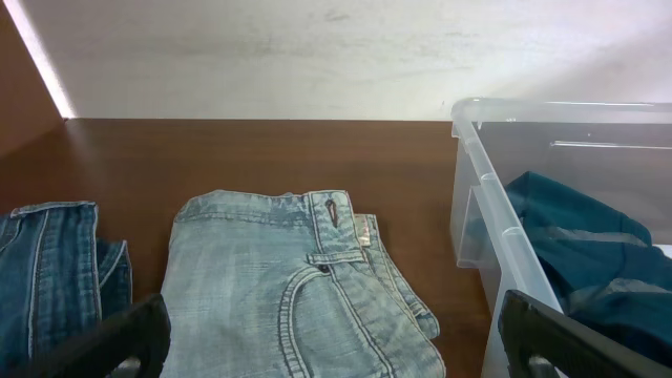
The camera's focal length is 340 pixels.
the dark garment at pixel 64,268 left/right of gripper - left
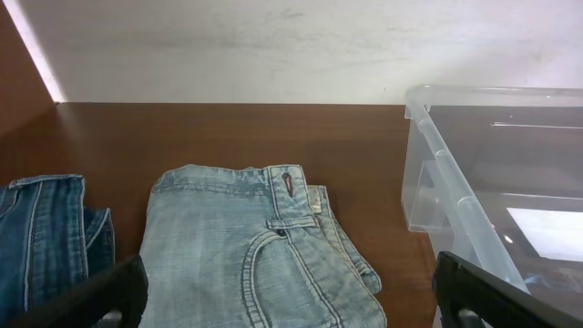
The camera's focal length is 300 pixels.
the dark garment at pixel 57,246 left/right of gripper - left
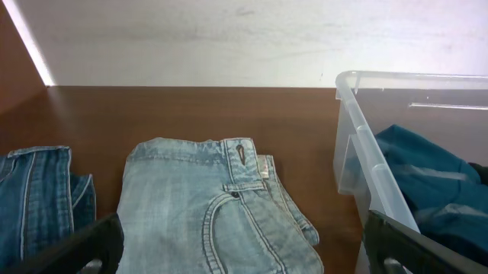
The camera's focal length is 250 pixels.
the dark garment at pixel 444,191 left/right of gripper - right
